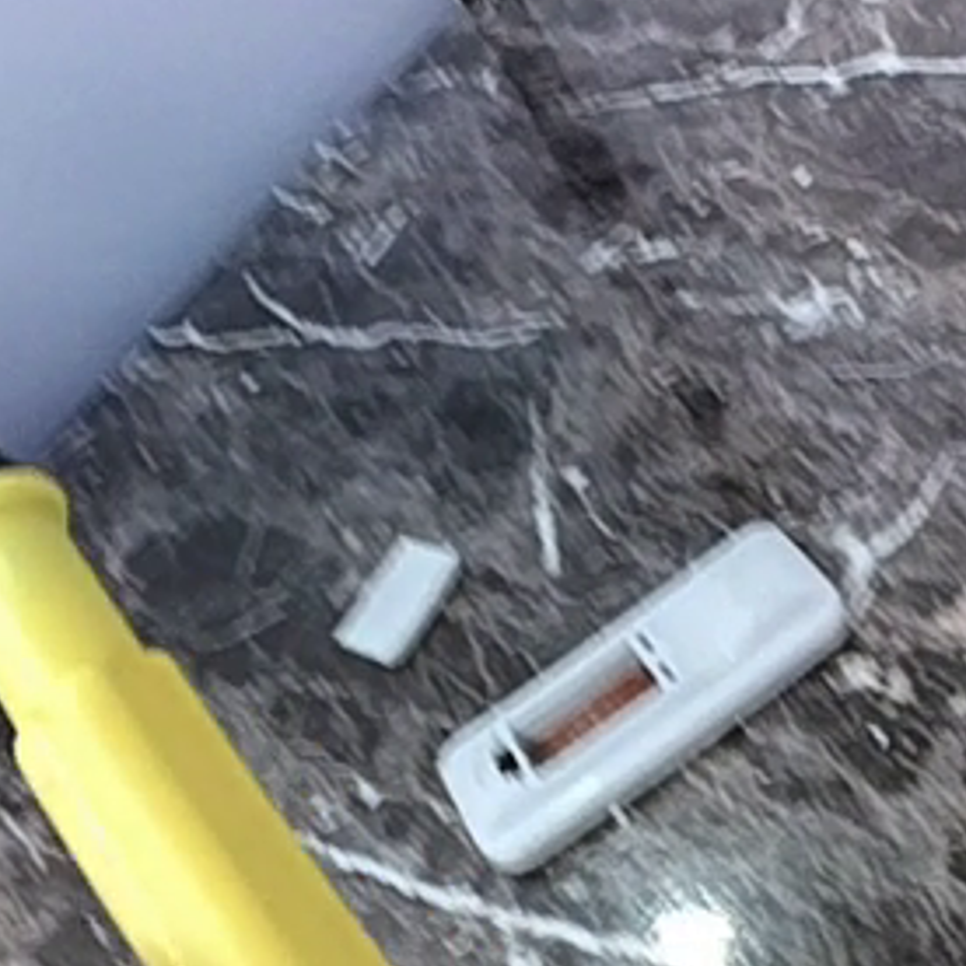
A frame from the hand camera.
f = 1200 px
Input: To drag the white remote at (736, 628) toward the centre of the photo, which way should it be pulled, right or left?
Output: left
Input: Does hugging the right side of the frame give more or less clearance from the white remote than hugging the left side?
Output: less
